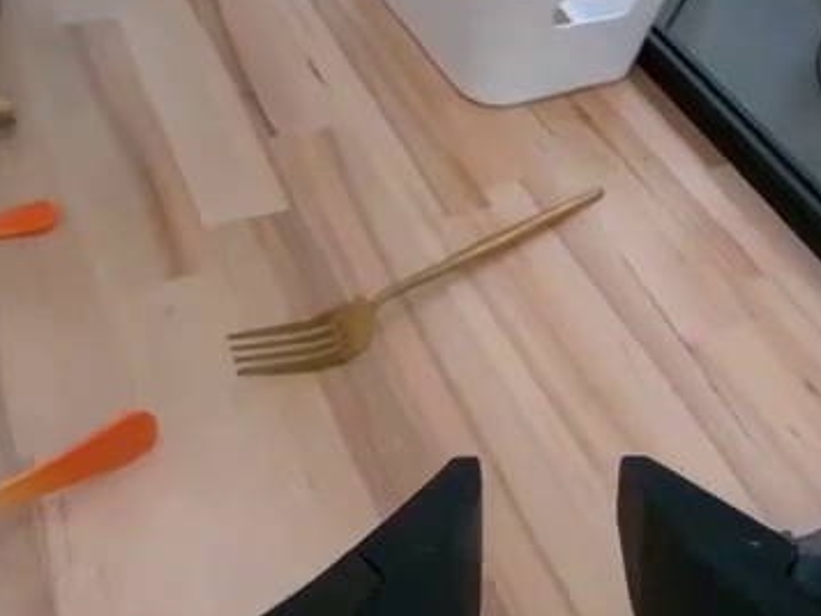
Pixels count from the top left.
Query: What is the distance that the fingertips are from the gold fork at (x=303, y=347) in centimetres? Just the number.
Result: 22.2
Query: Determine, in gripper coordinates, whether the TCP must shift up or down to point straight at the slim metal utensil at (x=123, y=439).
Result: down
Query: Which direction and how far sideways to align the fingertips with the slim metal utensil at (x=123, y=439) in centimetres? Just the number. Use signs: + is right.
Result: -14.3
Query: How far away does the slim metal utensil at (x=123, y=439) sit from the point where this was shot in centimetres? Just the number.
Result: 26.8
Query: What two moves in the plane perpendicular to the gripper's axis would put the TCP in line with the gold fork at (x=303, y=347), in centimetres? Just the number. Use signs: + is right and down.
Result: (-8.9, 5.1)
